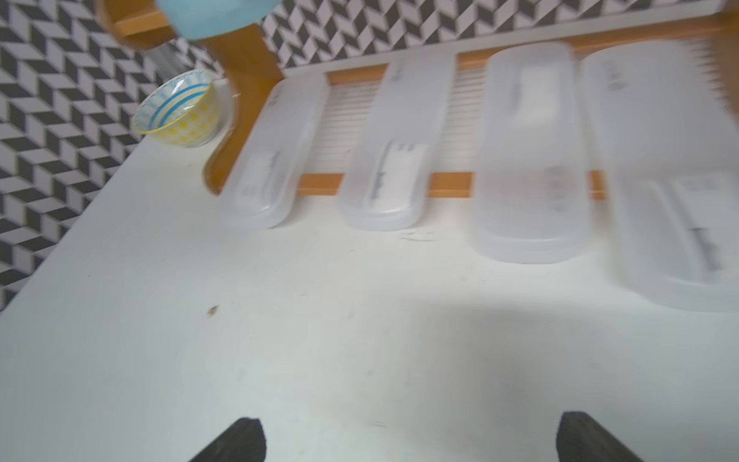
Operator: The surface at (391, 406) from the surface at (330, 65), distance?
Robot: ~49 centimetres.
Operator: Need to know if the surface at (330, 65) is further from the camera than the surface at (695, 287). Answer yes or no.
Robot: Yes.
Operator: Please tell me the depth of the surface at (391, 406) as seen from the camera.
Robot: ~20 centimetres.
